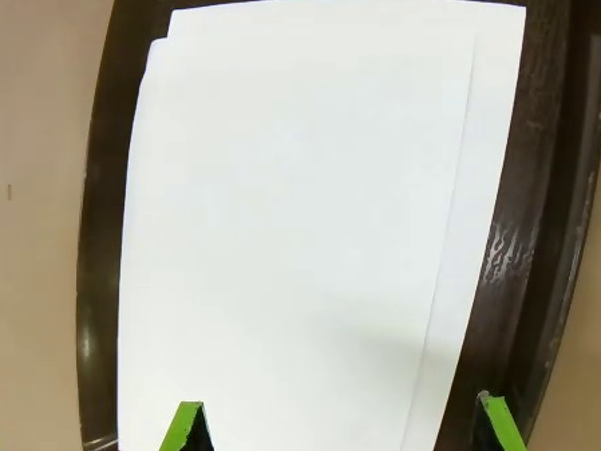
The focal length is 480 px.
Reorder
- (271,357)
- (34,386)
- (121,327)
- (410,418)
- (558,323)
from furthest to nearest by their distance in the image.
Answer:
(34,386) > (121,327) > (271,357) > (410,418) > (558,323)

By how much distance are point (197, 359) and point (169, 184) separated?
0.107 meters

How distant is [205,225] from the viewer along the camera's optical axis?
272mm

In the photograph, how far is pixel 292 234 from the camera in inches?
9.45

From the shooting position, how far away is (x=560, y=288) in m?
0.154

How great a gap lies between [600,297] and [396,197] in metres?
0.098

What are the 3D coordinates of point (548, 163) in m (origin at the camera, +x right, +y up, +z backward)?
(0.098, 0.026, -0.175)

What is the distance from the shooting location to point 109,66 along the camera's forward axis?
28.8 centimetres

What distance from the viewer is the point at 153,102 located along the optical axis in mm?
294

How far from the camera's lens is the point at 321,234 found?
23.1 centimetres

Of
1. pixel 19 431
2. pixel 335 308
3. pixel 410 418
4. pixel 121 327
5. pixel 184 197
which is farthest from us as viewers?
pixel 19 431

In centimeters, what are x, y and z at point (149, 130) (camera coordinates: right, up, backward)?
(-9.7, 6.1, -29.7)

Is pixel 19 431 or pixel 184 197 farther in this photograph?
pixel 19 431

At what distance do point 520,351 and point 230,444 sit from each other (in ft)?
0.591

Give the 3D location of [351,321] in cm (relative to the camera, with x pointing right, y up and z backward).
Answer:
(2.4, -4.5, -22.4)

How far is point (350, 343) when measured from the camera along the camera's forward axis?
8.83 inches

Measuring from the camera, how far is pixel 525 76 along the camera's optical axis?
17.8 centimetres

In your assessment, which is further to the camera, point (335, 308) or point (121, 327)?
point (121, 327)

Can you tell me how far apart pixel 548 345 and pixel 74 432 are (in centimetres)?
40.8

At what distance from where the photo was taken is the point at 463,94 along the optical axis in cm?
19.2

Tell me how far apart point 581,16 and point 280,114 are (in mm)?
150

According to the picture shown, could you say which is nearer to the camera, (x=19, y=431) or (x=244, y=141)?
(x=244, y=141)

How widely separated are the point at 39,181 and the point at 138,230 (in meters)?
0.162
